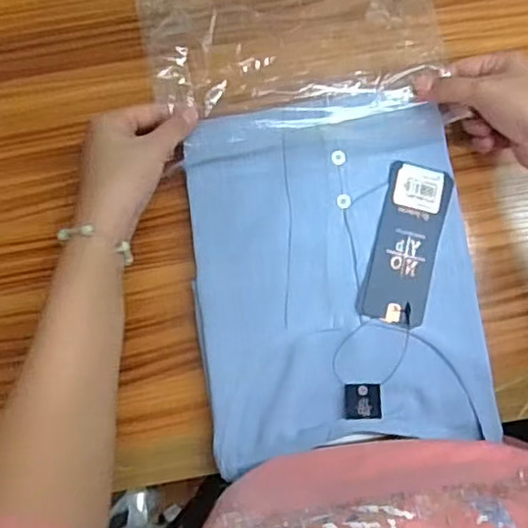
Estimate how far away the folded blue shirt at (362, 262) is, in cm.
48.1
